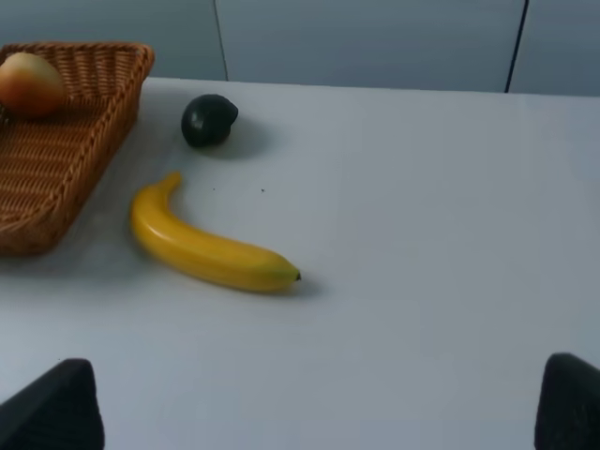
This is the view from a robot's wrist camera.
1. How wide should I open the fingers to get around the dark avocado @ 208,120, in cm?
4.8cm
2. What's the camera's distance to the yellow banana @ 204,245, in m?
0.454m
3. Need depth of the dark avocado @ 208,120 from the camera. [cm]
57.5cm
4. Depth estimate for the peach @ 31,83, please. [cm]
59.4cm
